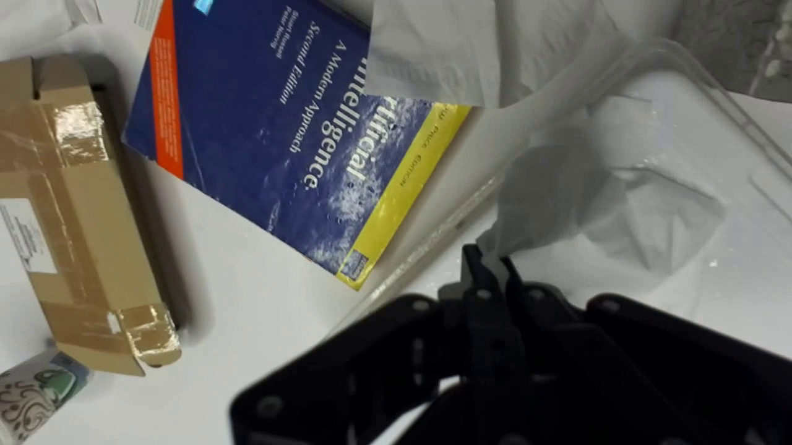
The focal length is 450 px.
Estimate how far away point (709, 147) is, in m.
0.218
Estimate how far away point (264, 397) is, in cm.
8.8
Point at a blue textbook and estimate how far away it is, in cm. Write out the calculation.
Pixel: (257, 121)
Endpoints: (155, 29), (417, 194)
Apparent size = sqrt((417 - 155)^2 + (194 - 29)^2) = 310 px
True size ≈ 23.6 cm
Depth = focal length * true size / apparent size = 450 * 23.6 / 310 = 34.3 cm
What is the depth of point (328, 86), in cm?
33.3
